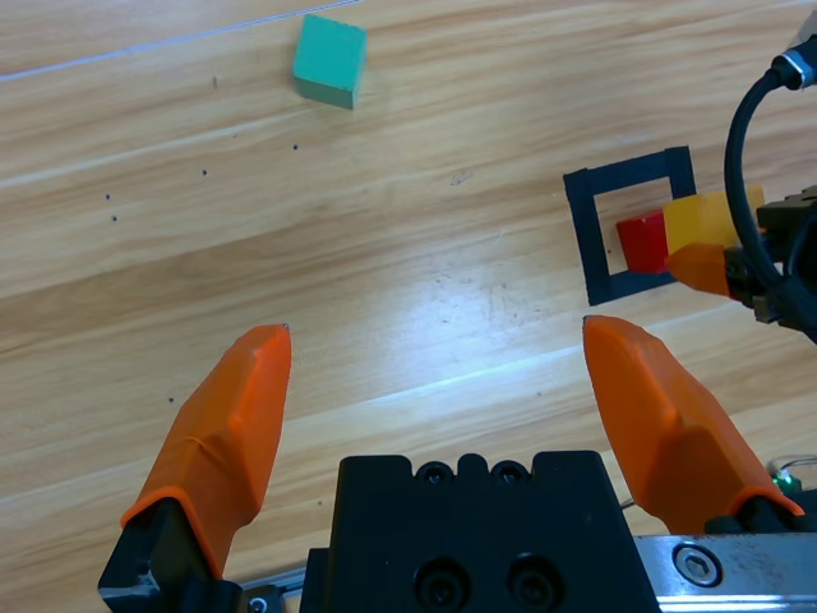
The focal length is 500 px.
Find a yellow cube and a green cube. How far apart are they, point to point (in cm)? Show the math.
Yellow cube: pixel (698, 217), depth ≈ 30.1 cm
Green cube: pixel (329, 56), depth ≈ 31.7 cm
Gap in the image plane ≈ 24.9 cm
Depth gap = 31.7 - 30.1 = 1.6 cm
Straight-line distance = √(gap in the image plane² + depth gap²) = √(24.9² + 1.6²) = 25.0 cm
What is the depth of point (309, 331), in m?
0.374
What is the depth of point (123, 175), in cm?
35.2
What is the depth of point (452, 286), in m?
0.380
